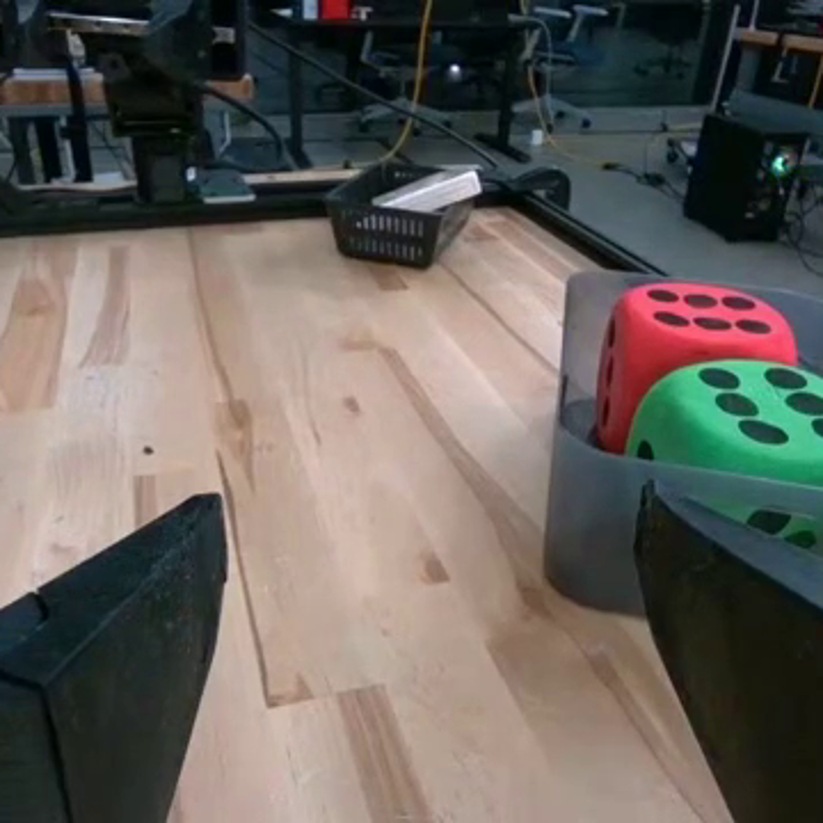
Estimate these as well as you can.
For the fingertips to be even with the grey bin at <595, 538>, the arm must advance 16.4 centimetres.
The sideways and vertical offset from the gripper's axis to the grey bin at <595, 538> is 7.8 centimetres right and 9.9 centimetres down.
